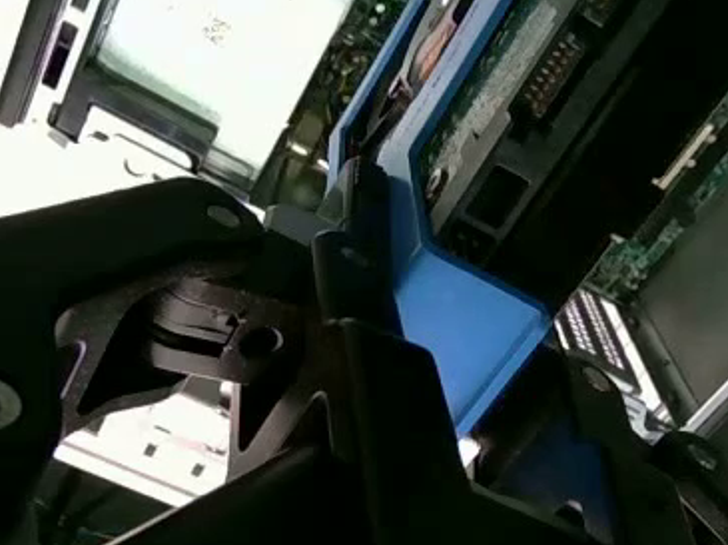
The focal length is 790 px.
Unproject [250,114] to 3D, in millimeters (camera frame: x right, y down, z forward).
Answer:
(-45, -62, 315)

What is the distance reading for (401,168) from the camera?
157mm

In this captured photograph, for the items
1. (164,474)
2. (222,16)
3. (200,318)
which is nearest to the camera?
(200,318)

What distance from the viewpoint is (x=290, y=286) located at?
0.114m

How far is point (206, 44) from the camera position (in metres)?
0.303

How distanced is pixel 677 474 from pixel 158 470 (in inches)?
21.83

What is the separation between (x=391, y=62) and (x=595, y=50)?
114 mm

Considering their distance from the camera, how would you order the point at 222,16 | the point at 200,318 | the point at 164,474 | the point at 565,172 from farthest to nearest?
the point at 164,474 > the point at 222,16 > the point at 565,172 > the point at 200,318

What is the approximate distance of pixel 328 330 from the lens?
100 millimetres

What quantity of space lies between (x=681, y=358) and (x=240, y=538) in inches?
15.13

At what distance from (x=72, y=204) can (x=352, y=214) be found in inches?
2.14

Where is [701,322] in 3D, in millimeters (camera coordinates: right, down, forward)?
(179, 27, 416)

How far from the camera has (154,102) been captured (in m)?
0.312

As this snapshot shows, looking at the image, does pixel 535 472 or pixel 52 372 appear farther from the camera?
pixel 535 472

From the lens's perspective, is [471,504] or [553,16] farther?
[553,16]

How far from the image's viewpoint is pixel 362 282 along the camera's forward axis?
11.4 cm

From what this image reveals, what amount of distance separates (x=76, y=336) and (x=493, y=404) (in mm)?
73

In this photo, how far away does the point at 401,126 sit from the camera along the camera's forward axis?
0.175m

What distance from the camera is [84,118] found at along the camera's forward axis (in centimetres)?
30.5

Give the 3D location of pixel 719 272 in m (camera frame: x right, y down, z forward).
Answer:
(0.194, 0.000, 0.426)

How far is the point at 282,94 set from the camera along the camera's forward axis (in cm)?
31.2

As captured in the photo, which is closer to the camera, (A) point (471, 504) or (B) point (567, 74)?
(A) point (471, 504)

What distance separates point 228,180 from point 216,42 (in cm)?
5.5
